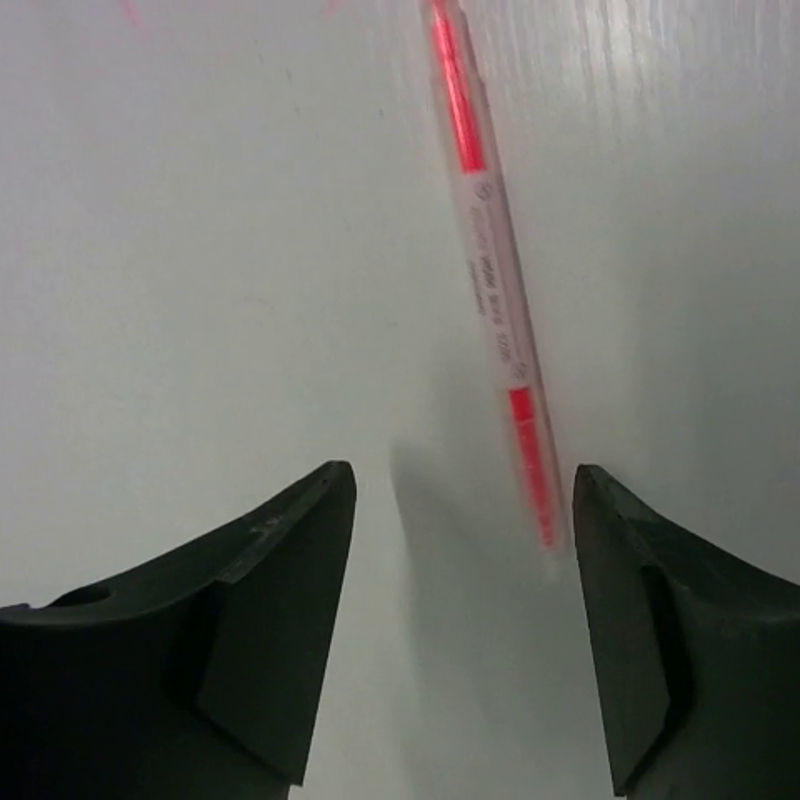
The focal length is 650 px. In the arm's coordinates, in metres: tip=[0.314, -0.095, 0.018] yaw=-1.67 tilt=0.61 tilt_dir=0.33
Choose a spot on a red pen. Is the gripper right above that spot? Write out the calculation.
Red pen: pixel (457, 82)
Going straight down, the gripper lands at: (485, 447)
Error right in the picture: about -0.005 m
Error up in the picture: about 0.085 m
Picture right, in the arm's axes = (cos(yaw), sin(yaw)) = (cos(-1.67), sin(-1.67)) = (-0.099, -0.995)
Picture up, in the arm's axes = (-sin(yaw), cos(yaw)) = (0.995, -0.099)
Move = error right * picture right + error up * picture up = -0.005 * (-0.099, -0.995) + 0.085 * (0.995, -0.099) = (0.085, -0.003) m
Goal = tip + move = (0.314, -0.095) + (0.085, -0.003) = (0.399, -0.098) m
Distance to move = sqrt(0.085^2 + (-0.003)^2) = 0.085 m
Lined up (within 0.02 m)? 0.085 >= 0.02, so no
